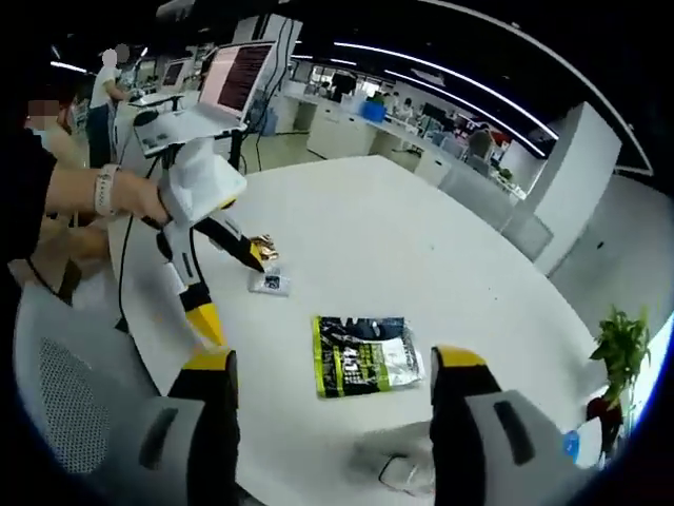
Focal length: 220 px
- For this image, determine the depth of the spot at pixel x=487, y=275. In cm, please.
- 51.6 cm
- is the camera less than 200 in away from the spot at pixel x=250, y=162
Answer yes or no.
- yes
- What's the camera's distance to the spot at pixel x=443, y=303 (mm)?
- 388 mm
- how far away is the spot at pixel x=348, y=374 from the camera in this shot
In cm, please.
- 24.3 cm
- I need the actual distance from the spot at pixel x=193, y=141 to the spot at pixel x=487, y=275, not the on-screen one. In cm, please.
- 68.7 cm
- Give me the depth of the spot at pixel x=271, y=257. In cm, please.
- 35.2 cm
